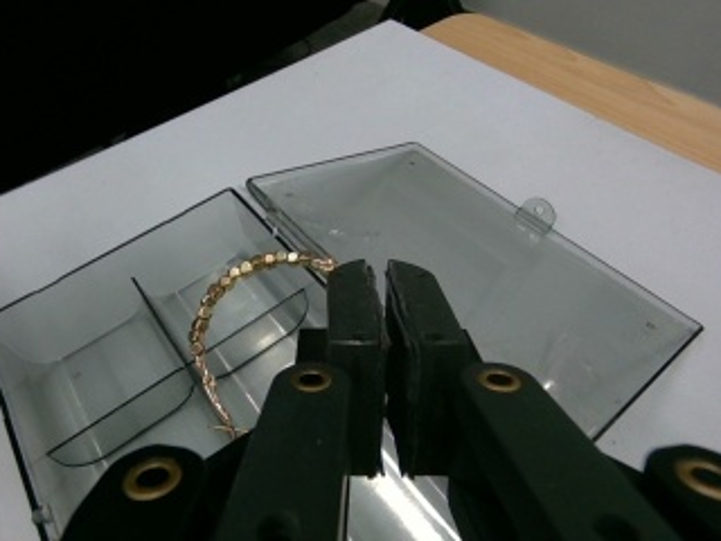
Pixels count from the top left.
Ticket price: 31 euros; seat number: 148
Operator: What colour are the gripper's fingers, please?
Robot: The gripper's fingers are black.
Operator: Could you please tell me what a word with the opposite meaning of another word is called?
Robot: It is called an antonym.
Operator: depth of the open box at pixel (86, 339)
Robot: 0.228 metres
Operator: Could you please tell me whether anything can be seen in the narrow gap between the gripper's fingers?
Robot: No, nothing can be seen in the gap between the fingers.
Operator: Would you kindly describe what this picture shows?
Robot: A black gripper is in front of an open, see-through grey plastic box with dividers and a gold beaded band, on a white surface.
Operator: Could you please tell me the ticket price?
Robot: 31 euros
